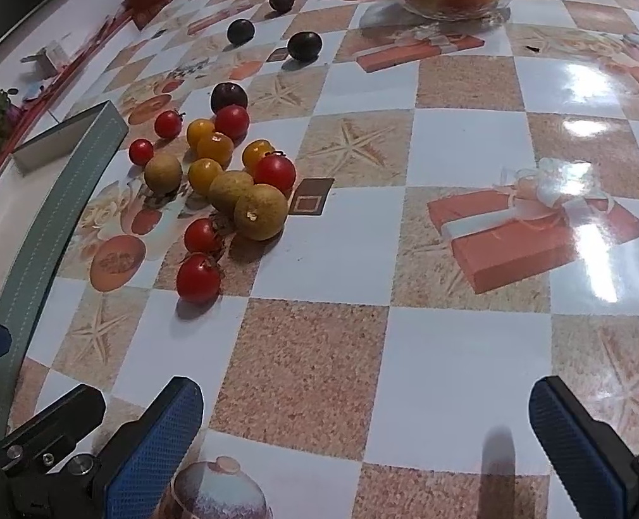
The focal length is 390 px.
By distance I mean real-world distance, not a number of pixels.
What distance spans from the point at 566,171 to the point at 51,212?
12.97 inches

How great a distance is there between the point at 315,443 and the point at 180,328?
0.296ft

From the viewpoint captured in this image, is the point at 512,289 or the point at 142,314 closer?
the point at 512,289

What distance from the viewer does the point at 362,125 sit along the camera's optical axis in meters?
0.22

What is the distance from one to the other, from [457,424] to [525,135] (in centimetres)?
15.2

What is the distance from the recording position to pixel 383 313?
0.15 m

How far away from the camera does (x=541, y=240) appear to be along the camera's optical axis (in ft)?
0.49

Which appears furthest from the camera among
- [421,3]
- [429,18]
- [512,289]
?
[429,18]

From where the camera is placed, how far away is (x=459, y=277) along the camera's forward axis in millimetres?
152

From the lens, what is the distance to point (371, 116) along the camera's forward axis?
22.0 centimetres

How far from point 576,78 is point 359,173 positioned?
16.2 centimetres

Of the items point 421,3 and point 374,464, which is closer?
point 374,464

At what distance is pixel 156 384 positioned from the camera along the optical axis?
169mm

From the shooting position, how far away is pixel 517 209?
0.16 meters

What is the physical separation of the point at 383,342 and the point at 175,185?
0.17 metres

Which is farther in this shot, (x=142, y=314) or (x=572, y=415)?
(x=142, y=314)

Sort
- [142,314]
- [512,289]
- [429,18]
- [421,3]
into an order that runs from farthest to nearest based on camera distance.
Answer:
[429,18], [421,3], [142,314], [512,289]

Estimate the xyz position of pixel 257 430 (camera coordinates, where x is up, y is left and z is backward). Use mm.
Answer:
(-67, 26, -142)

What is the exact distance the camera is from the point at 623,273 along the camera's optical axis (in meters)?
0.13

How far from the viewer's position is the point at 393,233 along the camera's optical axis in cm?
17.3

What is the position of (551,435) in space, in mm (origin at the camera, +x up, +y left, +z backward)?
(-47, -61, -82)

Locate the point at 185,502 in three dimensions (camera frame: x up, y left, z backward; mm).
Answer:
(-97, 57, -128)

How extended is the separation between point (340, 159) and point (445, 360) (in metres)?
0.12
